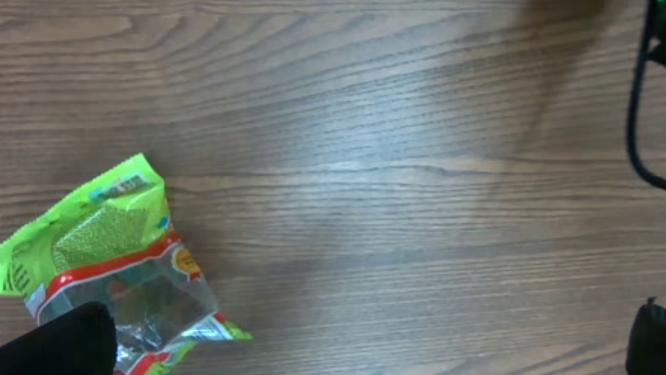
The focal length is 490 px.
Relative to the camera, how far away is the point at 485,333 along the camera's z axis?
1.301 feet

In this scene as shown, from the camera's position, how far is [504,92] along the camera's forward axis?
0.40 meters

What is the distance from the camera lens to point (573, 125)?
15.78 inches

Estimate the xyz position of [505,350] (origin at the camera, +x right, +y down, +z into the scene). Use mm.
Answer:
(142, 133, 398)

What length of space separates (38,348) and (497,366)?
1.266 feet

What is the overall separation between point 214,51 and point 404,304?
0.809 ft

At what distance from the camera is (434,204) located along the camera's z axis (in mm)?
392

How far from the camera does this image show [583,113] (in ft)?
1.32

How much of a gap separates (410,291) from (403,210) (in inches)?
2.55

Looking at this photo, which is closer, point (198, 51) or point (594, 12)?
point (198, 51)

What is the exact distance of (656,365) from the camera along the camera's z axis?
76mm

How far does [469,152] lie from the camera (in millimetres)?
394

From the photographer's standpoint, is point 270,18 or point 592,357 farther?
point 592,357

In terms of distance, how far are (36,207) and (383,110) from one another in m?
0.27

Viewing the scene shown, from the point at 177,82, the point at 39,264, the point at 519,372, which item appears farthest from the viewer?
the point at 519,372

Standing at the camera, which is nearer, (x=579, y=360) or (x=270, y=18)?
(x=270, y=18)

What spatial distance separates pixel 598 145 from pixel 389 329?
0.23 meters

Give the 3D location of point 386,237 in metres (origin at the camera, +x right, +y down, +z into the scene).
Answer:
(0.043, 0.039, 0.389)

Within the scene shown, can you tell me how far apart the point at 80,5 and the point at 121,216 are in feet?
0.55

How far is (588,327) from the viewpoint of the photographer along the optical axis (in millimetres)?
404

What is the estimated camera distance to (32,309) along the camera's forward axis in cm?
31.8

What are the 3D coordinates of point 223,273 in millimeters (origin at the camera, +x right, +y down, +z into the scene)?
(-81, 64, 379)

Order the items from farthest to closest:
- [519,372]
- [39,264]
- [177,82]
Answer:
[519,372] > [177,82] > [39,264]
